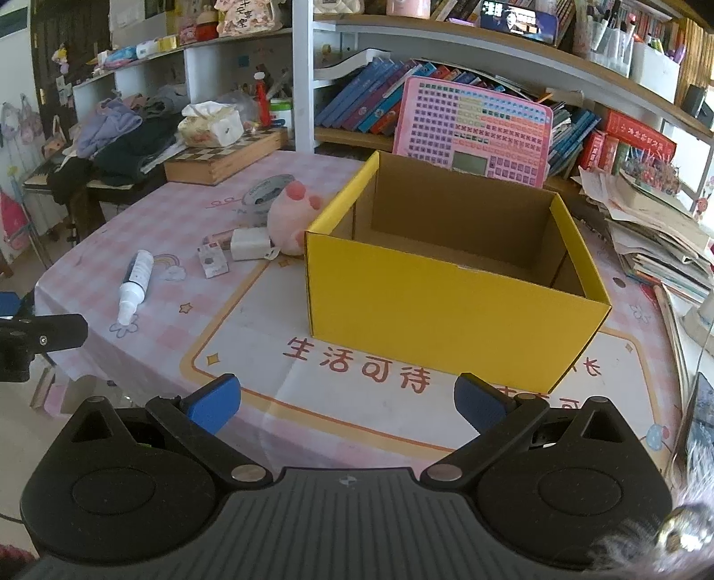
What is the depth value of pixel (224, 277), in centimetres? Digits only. 38.6
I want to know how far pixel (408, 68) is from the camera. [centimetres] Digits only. 60.1
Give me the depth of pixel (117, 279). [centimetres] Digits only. 37.9
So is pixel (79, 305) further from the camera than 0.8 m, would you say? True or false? False
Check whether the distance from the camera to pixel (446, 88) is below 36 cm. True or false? False
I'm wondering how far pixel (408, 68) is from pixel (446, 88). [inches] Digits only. 4.2
